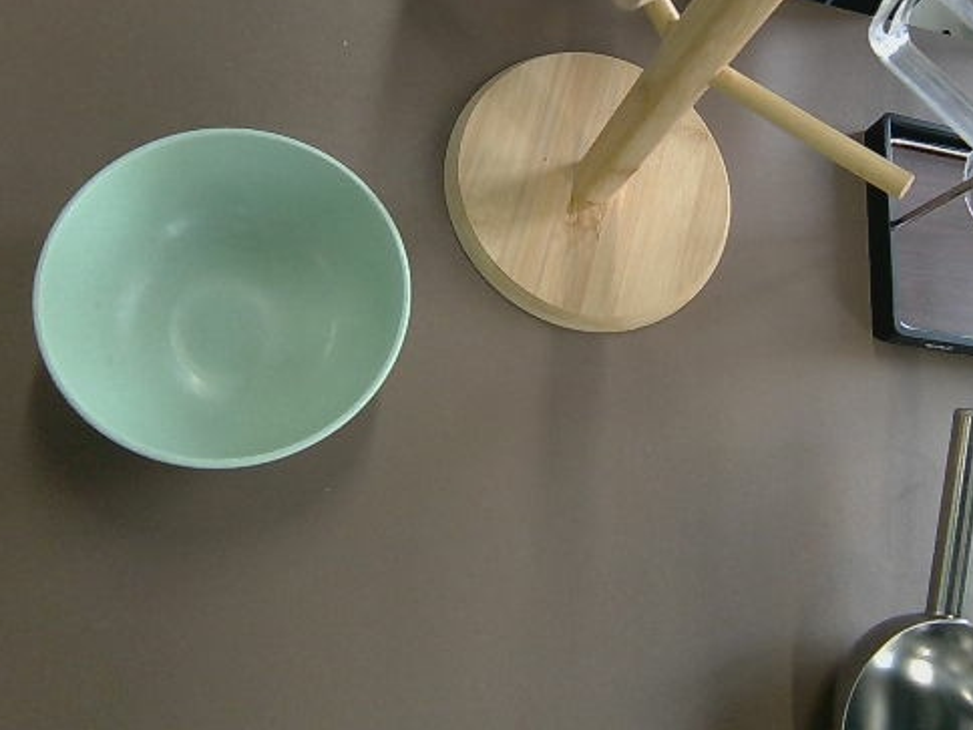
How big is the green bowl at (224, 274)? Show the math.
Real size ≈ 13.2 cm
Edges: (222, 129), (222, 467)
Size in pixels = 467 - 129 = 338 px
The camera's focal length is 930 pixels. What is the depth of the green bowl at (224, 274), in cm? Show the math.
Distance = focal length · real size / size in pixels = 930 · 13.2 / 338 = 36.3 cm
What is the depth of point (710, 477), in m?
0.443
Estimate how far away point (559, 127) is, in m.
0.469
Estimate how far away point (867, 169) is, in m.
0.325
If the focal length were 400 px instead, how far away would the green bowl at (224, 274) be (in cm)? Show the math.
Distance = focal length · real size / size in pixels = 400 · 13.2 / 338 = 15.6 cm
